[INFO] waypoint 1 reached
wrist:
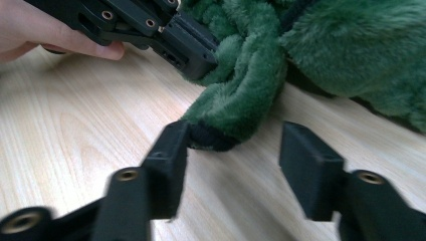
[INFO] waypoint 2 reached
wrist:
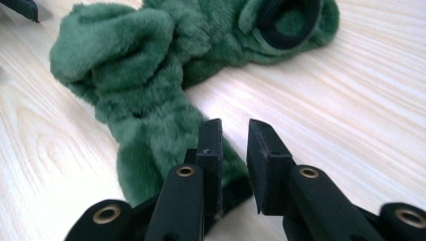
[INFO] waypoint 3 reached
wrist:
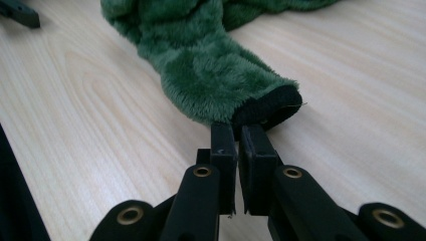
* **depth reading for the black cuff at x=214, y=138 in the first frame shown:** 11.4 cm
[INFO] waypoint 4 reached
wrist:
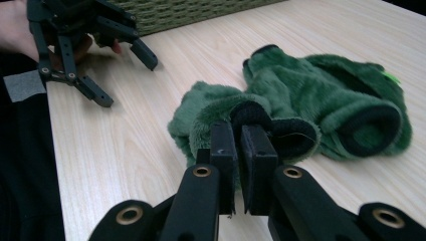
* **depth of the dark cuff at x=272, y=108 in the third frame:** 9.3 cm
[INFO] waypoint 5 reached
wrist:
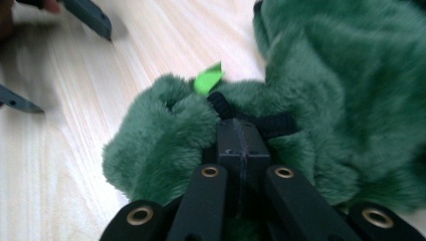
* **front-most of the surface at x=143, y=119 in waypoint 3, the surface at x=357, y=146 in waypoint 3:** the surface at x=357, y=146 in waypoint 3
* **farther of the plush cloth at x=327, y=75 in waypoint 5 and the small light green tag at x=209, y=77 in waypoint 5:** the small light green tag
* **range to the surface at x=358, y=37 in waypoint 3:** 16.2 cm
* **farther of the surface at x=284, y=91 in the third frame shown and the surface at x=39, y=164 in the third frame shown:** the surface at x=39, y=164 in the third frame shown
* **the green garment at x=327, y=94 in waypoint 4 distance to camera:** 19.2 cm
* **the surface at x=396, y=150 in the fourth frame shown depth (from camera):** 20.0 cm
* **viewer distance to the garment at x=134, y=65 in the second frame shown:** 13.7 cm
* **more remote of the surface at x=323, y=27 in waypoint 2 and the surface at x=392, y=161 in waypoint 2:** the surface at x=323, y=27 in waypoint 2
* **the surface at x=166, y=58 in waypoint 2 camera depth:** 14.7 cm
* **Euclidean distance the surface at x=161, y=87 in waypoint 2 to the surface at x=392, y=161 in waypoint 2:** 15.7 cm
